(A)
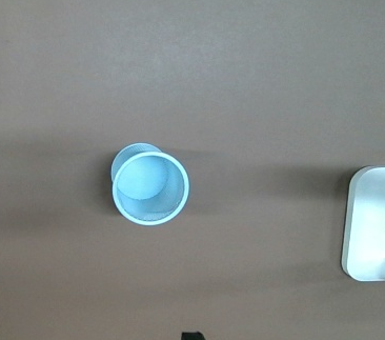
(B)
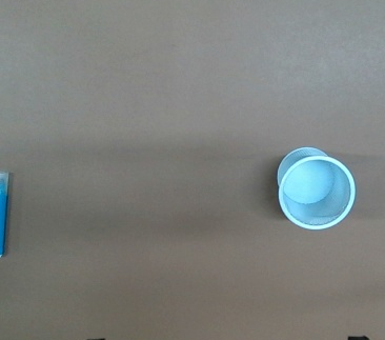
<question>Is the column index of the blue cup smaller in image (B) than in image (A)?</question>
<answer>no</answer>
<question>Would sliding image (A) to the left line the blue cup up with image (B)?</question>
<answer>no</answer>
